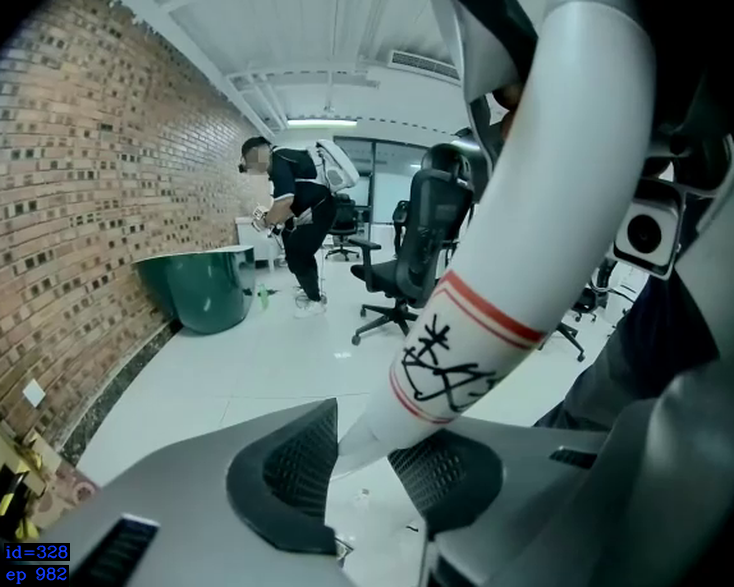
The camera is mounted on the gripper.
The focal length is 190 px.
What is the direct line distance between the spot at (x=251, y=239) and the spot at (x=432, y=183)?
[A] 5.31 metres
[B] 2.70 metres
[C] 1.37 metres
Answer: B
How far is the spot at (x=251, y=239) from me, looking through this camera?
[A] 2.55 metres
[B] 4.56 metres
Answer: A
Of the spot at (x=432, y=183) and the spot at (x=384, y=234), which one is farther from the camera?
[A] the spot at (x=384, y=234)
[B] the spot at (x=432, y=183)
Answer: A
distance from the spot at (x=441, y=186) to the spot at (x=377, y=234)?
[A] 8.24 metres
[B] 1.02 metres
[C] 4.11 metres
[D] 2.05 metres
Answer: C
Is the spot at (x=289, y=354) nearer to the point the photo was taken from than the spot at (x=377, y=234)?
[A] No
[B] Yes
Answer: B
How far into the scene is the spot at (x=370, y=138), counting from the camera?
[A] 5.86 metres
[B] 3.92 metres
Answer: B
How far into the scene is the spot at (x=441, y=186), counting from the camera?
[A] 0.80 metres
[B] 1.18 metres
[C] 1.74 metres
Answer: A
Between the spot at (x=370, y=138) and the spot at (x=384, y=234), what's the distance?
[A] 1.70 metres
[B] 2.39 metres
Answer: B
